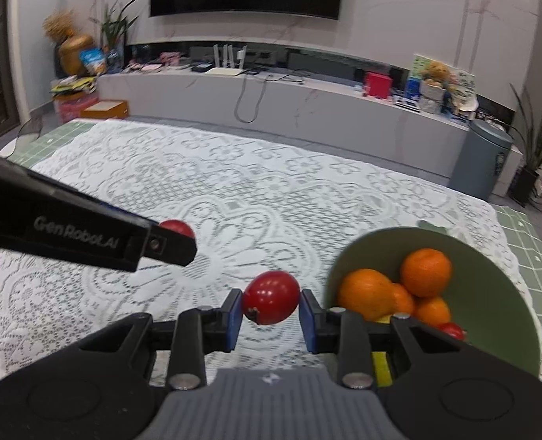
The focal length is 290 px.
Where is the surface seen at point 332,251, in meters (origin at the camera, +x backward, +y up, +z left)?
(-0.338, -0.036, -0.071)

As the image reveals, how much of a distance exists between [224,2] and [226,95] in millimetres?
603

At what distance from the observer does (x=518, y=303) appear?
0.186 metres

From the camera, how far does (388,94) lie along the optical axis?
1486 millimetres

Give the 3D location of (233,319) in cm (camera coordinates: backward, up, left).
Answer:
(-10.8, -3.8, 1.4)

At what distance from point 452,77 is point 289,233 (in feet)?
5.240

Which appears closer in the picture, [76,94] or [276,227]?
[276,227]

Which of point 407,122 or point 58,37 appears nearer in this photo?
point 407,122

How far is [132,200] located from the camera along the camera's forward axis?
1.270 ft

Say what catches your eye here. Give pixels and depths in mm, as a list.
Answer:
- long low cabinet (316, 107): 1469 mm
- slightly elongated red fruit (271, 297): 138 mm
- bowl (485, 276): 221 mm

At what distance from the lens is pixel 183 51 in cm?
175.4

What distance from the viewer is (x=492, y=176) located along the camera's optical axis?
1.120 metres

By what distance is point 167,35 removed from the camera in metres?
1.660

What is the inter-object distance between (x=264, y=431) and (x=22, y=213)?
8.3 centimetres

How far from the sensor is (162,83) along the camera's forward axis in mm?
1615

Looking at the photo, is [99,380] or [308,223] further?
[308,223]

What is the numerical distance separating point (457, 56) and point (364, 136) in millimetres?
786

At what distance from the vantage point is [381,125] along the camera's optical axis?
141.8 centimetres
